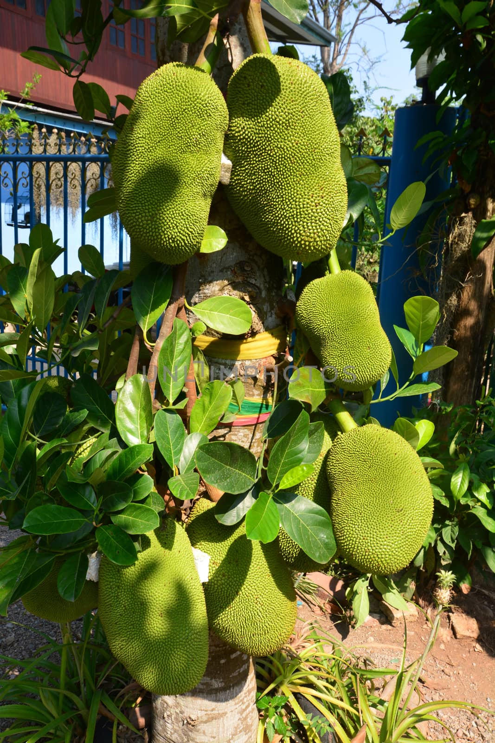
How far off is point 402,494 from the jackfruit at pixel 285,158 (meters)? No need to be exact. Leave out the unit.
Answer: 0.7
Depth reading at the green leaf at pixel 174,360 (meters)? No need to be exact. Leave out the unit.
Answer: 1.6
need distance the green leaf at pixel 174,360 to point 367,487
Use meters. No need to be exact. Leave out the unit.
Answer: 0.5
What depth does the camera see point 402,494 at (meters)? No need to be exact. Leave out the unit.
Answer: 1.7
